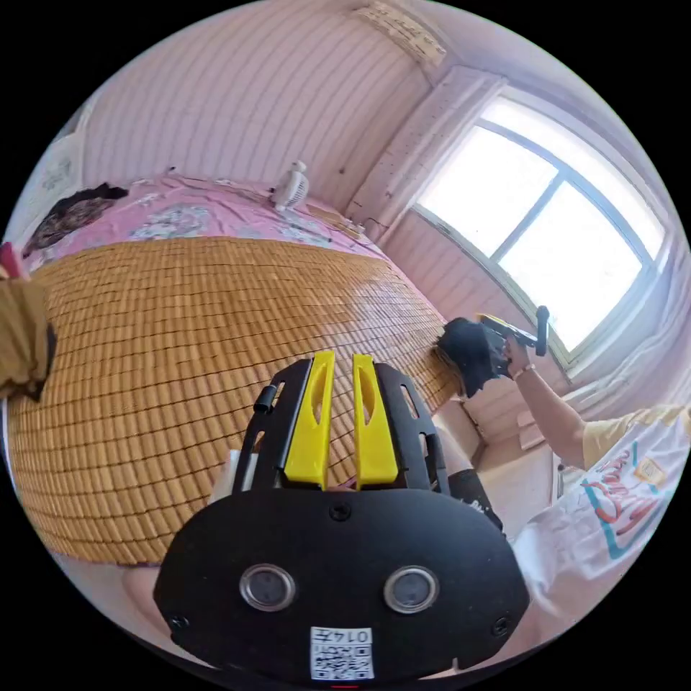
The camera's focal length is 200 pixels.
(1) Quick one: depth of the surface at (187, 316)? Round it.
Solution: 35 centimetres.
(2) What distance is the surface at (482, 402) from the camera at? Round it.
Solution: 147 centimetres.
(3) what is distance of the surface at (426, 219) to the camera
Round it.
Solution: 141 centimetres.
(4) From this vantage point, how far off is the surface at (176, 287)? Round it.
Solution: 37 centimetres.
(5) Please compare the surface at (276, 269) and the surface at (517, 257) and say which is nearer to the camera.
Solution: The surface at (276, 269).
(6) Say the depth of the surface at (396, 242). Round it.
Solution: 162 centimetres.
